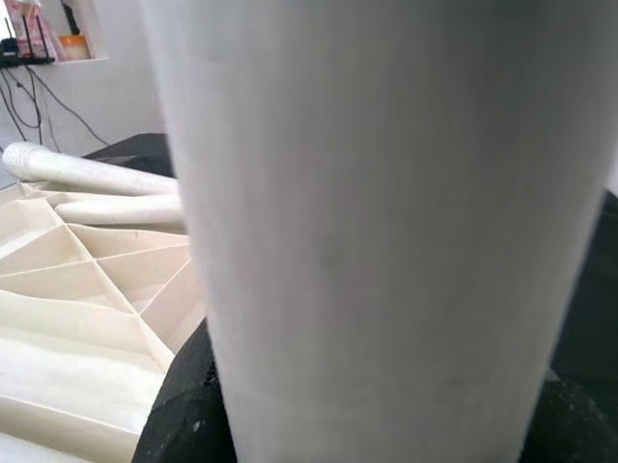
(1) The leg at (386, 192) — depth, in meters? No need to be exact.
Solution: 0.05
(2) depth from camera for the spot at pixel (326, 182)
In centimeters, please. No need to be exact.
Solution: 5
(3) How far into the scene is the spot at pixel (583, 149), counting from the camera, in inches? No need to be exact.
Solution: 2
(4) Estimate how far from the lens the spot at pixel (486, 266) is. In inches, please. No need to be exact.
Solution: 2
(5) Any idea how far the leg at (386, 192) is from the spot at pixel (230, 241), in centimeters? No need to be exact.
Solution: 2
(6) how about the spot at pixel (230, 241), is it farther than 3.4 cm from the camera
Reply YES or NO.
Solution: YES
